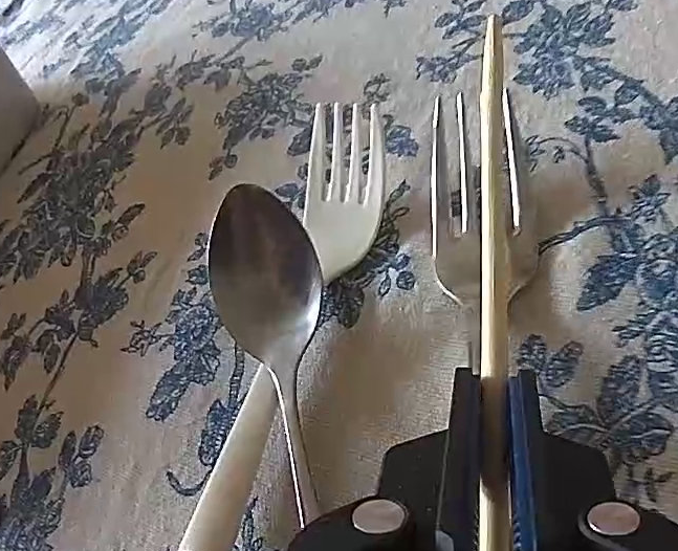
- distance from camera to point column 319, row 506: 14 cm.
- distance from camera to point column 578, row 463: 9 cm.
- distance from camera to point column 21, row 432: 18 cm.
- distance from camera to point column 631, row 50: 19 cm.
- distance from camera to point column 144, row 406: 17 cm.
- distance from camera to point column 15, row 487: 17 cm.
